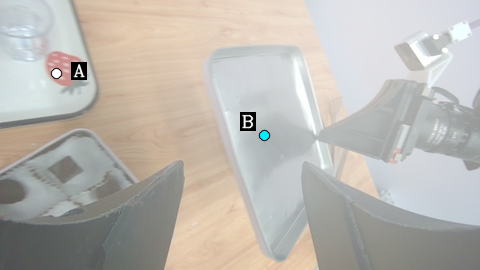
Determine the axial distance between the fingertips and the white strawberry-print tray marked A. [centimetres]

19.2cm

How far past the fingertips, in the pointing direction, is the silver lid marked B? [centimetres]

8.6cm

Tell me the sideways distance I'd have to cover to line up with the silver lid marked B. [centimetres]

right by 2.3cm

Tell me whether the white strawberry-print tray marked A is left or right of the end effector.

left

